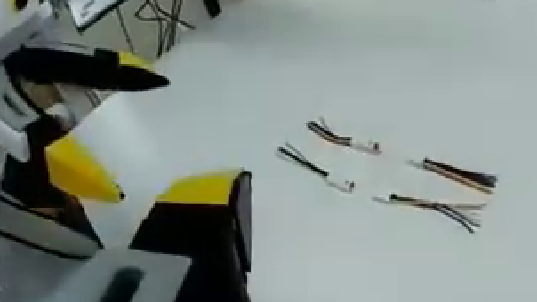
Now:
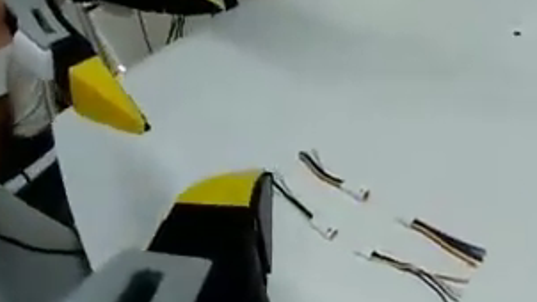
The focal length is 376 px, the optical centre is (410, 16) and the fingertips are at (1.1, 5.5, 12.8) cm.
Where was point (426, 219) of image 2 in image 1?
[435, 158]
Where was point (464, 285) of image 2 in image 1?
[481, 209]
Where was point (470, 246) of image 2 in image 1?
[481, 175]
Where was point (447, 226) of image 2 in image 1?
[455, 161]
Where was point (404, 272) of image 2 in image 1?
[421, 208]
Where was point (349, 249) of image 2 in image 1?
[367, 196]
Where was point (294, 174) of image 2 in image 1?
[304, 142]
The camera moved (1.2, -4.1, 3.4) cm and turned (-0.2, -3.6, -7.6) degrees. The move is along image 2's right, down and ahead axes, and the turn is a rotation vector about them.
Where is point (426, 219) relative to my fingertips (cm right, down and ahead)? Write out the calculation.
Same point in image 1: (435, 158)
Lens distortion: too large to triangulate
Depth ≈ 28.2 cm
Right of the camera ≈ 1.3 cm
Down from the camera ≈ 17.0 cm
From the fingertips = (right, down, depth) - fingertips = (1.3, 17.0, 28.2) - (1.1, 5.5, 12.8) = (0.2, 11.5, 15.4) cm
Would the fingertips close on that exact spot? no
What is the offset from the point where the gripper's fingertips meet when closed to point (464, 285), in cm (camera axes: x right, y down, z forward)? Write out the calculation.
Same point in image 1: (481, 209)
Lens distortion: too large to triangulate
Depth ≈ 22.4 cm
Right of the camera ≈ 4.0 cm
Down from the camera ≈ 19.9 cm
From the fingertips = (right, down, depth) - fingertips = (4.0, 19.9, 22.4) - (1.1, 5.5, 12.8) = (2.9, 14.4, 9.6) cm
Would the fingertips close on that exact spot? no
